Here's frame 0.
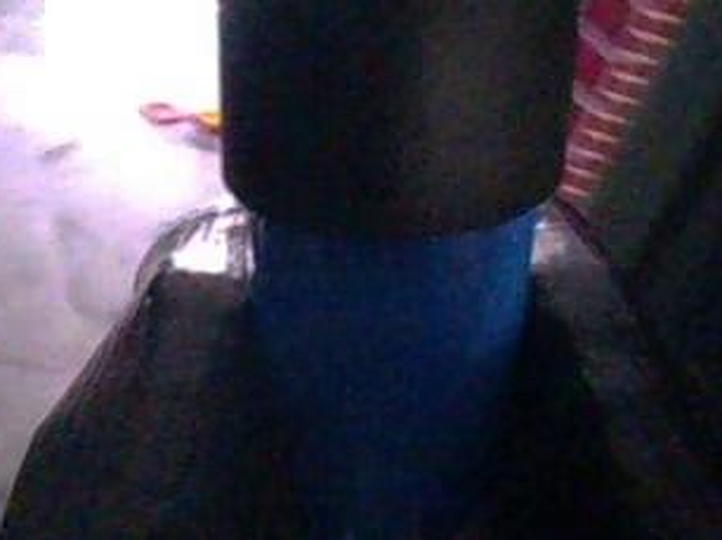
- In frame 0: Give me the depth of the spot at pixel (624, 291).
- 74 mm
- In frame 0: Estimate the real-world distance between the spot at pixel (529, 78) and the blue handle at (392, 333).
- 19 mm
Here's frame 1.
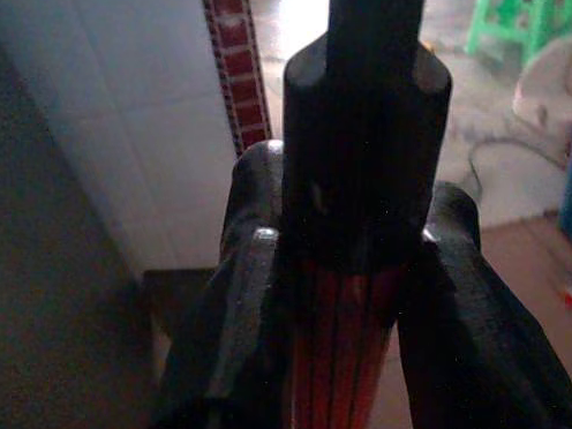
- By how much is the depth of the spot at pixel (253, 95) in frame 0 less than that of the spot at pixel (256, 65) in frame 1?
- 690 mm
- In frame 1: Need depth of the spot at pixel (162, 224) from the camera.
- 923 mm
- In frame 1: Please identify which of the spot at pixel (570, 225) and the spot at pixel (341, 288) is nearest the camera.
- the spot at pixel (341, 288)
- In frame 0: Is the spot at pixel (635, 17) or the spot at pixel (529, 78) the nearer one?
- the spot at pixel (529, 78)
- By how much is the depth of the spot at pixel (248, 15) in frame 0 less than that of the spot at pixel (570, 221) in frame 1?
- 952 mm
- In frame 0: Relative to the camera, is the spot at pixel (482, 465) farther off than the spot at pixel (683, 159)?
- nope
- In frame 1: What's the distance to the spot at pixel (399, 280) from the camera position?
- 77 mm
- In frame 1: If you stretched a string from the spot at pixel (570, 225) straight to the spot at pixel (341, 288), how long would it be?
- 1129 mm
